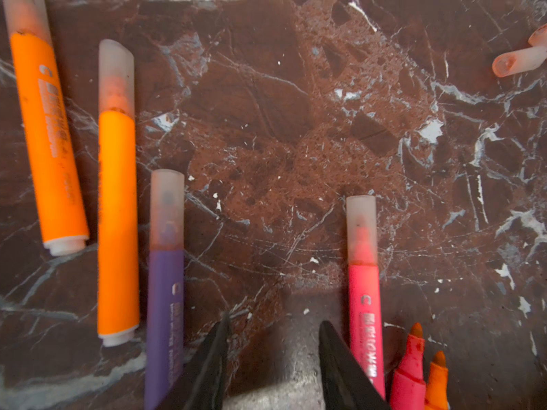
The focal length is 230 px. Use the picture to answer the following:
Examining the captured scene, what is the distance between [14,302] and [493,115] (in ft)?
1.01

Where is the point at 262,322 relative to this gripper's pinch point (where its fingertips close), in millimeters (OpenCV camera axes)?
(-5, 7, 26)

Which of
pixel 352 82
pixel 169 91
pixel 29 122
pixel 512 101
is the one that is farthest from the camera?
pixel 512 101

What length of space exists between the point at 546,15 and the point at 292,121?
262mm

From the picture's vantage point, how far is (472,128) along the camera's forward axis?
167mm

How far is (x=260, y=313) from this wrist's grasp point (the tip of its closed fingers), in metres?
0.03

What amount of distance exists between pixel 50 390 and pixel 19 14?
162 mm

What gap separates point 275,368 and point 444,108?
0.636 feet

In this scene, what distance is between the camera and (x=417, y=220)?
147 mm

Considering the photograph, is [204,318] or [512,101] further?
[512,101]

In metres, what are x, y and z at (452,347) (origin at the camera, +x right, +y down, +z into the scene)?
(0.107, 0.080, 0.139)

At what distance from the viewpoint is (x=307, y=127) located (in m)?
0.14

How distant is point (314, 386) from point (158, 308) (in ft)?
0.29

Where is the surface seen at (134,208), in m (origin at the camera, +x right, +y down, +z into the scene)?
(-0.066, 0.002, 0.110)

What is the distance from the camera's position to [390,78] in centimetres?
16.0

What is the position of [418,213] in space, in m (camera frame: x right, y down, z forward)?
(0.093, 0.005, 0.148)

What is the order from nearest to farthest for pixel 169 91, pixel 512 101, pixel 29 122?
pixel 29 122, pixel 169 91, pixel 512 101

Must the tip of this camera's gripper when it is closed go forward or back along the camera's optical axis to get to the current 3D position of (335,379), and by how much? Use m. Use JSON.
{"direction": "back", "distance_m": 0.024}

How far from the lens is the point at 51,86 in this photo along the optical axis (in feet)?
0.36

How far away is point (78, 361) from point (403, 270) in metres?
0.17

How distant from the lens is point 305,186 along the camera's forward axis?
13.6 centimetres

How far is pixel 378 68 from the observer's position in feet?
0.52

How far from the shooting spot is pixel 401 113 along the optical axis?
0.517ft

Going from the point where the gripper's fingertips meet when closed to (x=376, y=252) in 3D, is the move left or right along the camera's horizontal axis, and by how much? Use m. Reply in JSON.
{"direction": "right", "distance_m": 0.057}

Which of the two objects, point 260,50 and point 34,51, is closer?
point 34,51

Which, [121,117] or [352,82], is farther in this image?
[352,82]

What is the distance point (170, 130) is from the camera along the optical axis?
127 millimetres
